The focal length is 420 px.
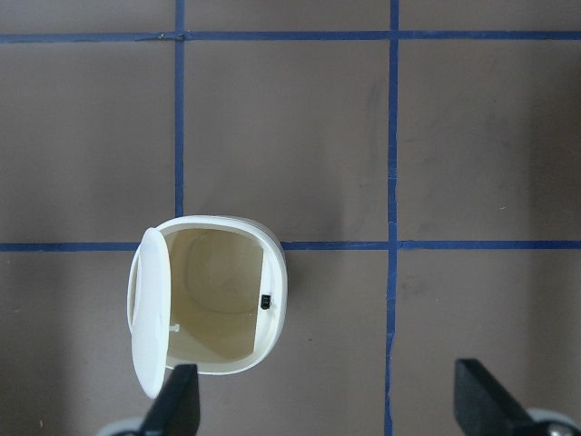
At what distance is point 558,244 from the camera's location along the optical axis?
1.562 ft

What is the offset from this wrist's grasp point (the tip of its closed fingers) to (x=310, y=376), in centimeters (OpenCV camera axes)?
(0.5, 12.6, 32.4)

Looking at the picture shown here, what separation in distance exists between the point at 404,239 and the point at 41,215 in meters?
0.413

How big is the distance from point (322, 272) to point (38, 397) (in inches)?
14.27

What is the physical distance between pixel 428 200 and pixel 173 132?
0.975 feet

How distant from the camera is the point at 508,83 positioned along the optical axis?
0.468m

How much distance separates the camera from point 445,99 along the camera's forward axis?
1.540 ft

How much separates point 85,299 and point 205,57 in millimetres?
306

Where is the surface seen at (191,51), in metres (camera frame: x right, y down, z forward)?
(-0.117, -0.182, 0.467)

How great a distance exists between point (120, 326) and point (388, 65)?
424 mm

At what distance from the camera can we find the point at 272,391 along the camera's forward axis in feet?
1.587

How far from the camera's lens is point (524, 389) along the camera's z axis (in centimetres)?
48.4

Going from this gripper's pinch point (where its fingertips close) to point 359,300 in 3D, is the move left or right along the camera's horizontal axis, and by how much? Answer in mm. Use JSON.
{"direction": "right", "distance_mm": 61}

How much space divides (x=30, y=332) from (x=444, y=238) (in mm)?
488

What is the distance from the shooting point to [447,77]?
468 mm

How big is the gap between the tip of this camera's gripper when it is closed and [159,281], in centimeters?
18.8

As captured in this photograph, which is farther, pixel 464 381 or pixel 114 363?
pixel 114 363

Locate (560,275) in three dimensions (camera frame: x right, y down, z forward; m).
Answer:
(0.302, 0.069, 0.478)

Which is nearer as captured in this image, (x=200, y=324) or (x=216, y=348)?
(x=216, y=348)

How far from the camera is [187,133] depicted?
0.470m

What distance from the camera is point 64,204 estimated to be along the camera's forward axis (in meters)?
0.474

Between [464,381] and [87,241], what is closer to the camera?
[464,381]

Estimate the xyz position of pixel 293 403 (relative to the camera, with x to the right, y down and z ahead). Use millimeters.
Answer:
(-3, 218, 485)

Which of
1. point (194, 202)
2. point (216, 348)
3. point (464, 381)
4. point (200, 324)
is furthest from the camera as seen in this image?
point (194, 202)

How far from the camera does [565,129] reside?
0.470 meters

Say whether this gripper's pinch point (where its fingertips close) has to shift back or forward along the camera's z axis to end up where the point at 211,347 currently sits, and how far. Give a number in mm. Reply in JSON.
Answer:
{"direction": "forward", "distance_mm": 229}

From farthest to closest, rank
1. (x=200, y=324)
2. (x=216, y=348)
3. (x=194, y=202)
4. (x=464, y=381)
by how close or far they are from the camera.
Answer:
(x=194, y=202) → (x=200, y=324) → (x=216, y=348) → (x=464, y=381)
